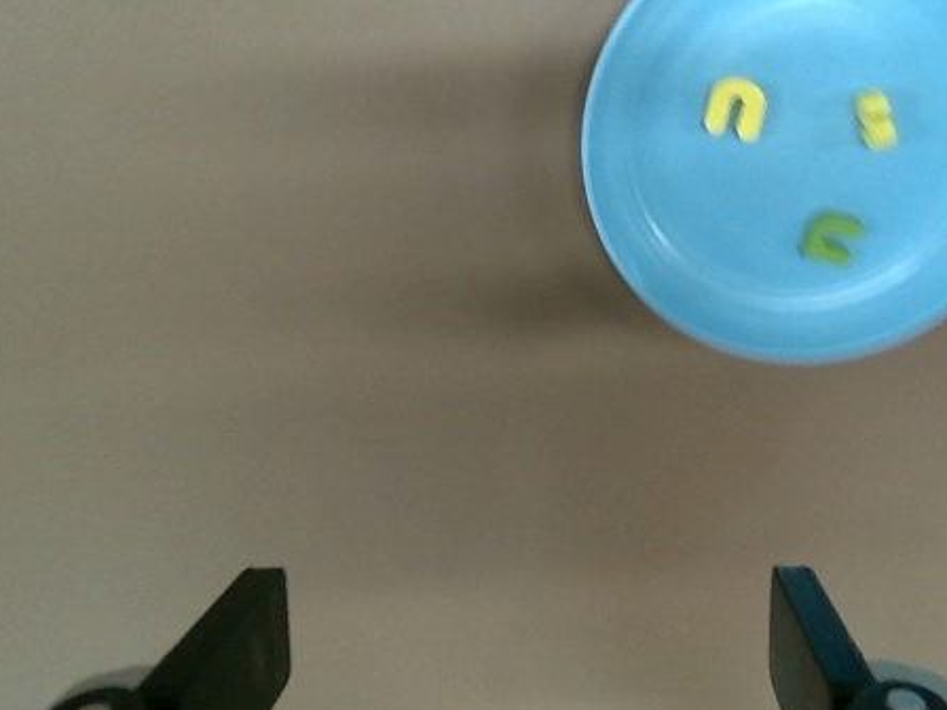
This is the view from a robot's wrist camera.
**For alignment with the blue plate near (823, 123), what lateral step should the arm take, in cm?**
11.3 to the right

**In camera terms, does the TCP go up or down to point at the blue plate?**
up

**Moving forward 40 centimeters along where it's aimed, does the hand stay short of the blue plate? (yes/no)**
no

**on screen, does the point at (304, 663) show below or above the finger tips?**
below

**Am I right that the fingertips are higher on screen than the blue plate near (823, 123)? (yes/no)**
no

